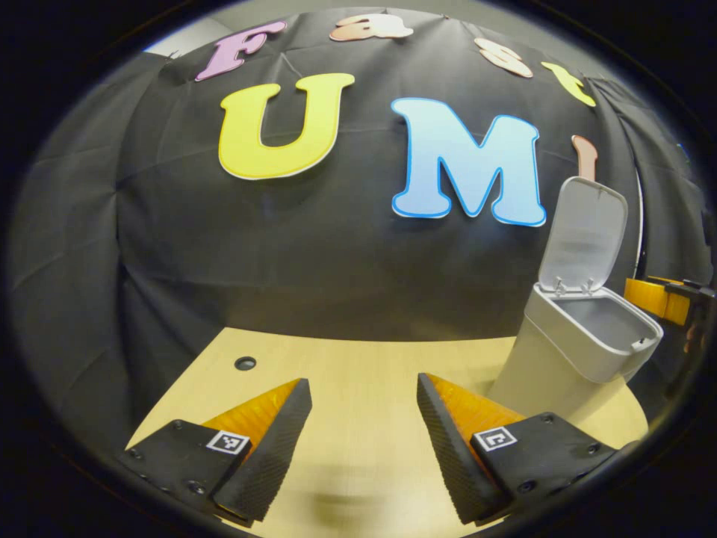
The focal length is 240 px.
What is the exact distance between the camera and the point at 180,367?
654 millimetres

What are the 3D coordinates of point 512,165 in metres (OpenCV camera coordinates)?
(0.360, -0.280, 0.425)

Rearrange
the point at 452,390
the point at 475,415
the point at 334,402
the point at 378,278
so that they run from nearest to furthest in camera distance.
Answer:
the point at 475,415 → the point at 452,390 → the point at 334,402 → the point at 378,278

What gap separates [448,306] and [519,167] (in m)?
0.432

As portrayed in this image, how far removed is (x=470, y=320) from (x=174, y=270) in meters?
0.843

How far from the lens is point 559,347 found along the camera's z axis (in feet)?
0.634

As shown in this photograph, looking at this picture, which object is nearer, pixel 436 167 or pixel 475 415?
pixel 475 415

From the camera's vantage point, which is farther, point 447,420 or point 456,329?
point 456,329

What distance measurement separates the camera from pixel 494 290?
1.723ft

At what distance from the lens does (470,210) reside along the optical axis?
1.528 ft

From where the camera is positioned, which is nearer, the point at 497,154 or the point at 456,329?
the point at 497,154

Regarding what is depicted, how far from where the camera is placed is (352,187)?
469 millimetres

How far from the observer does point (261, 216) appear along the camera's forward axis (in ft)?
1.618

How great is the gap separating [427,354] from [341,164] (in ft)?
1.789

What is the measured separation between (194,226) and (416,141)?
57.7 cm

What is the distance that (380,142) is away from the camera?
1.433 ft

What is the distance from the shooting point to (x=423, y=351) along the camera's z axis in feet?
1.852

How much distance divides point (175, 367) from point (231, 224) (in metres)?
0.712

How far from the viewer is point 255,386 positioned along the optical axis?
0.421 m

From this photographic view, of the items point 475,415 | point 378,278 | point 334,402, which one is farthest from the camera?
point 378,278

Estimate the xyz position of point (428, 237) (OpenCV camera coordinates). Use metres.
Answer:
(0.150, -0.078, 0.494)

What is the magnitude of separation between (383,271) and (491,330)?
0.369 m

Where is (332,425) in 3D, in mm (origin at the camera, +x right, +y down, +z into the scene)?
(-48, 321, 343)
